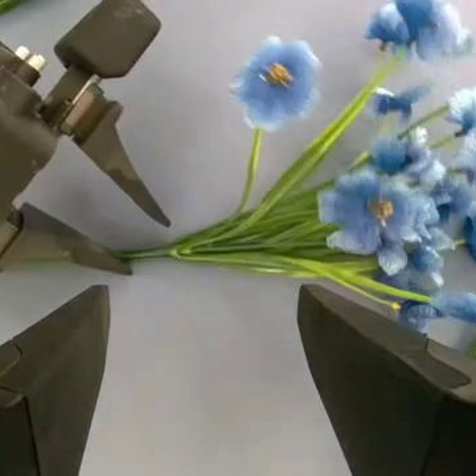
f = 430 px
To point right at the blue blossoms located at column 414, row 198, I need to shift 9.6 cm to the right and 0.3 cm up.
The approach-axis offset between the TCP and the blue blossoms located at column 414, row 198 is 9.1 cm.
